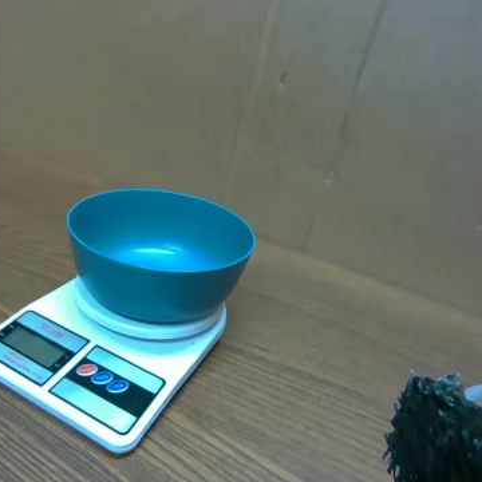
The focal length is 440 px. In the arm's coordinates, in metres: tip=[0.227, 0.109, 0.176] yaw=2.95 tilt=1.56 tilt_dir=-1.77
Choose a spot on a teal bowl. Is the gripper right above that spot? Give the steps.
Teal bowl: pixel (162, 243)
Spot straight below the gripper: below the image
Error right in the image ≈ -0.009 m
Error up in the image ≈ 0.352 m
Image right, in the arm's axes = (cos(yaw), sin(yaw)) = (cos(2.95), sin(2.95)) = (-0.982, 0.190)
Image up, in the arm's axes = (-sin(yaw), cos(yaw)) = (-0.190, -0.982)
Move = error right × image right + error up × image up = -0.009 × (-0.982, 0.190) + 0.352 × (-0.190, -0.982) = (-0.058, -0.347) m
Goal = tip + move = (0.227, 0.109) + (-0.058, -0.347) = (0.169, -0.238) m
Length of the move = √((-0.058)² + (-0.347)²) = 0.352 m
Lined up (within 0.02 m)? 0.352 ≥ 0.02, so no
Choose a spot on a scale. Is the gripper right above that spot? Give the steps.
Scale: pixel (101, 367)
Spot straight below the gripper: below the image
Error right in the image ≈ -0.041 m
Error up in the image ≈ 0.188 m
Image right, in the arm's axes = (cos(yaw), sin(yaw)) = (cos(2.95), sin(2.95)) = (-0.982, 0.190)
Image up, in the arm's axes = (-sin(yaw), cos(yaw)) = (-0.190, -0.982)
Move = error right × image right + error up × image up = -0.041 × (-0.982, 0.190) + 0.188 × (-0.190, -0.982) = (0.005, -0.192) m
Goal = tip + move = (0.227, 0.109) + (0.005, -0.192) = (0.232, -0.083) m
Length of the move = √(0.005² + (-0.192)²) = 0.192 m
Lined up (within 0.02 m)? 0.192 ≥ 0.02, so no
